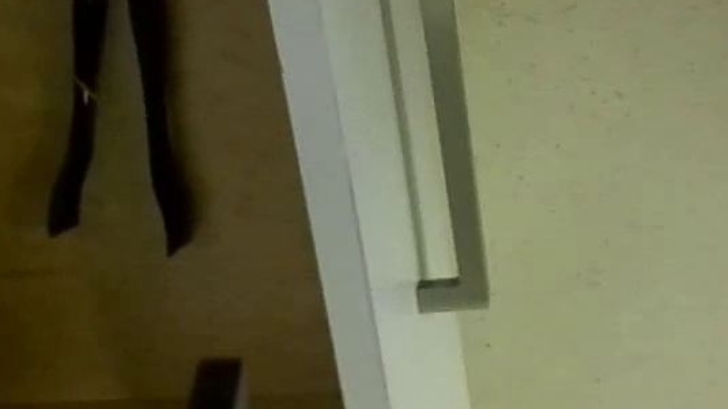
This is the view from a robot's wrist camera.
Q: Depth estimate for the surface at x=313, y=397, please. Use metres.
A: approx. 0.525 m
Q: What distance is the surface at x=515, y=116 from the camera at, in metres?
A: approx. 1.151 m
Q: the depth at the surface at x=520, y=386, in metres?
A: approx. 1.271 m
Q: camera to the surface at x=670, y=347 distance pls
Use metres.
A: approx. 1.203 m
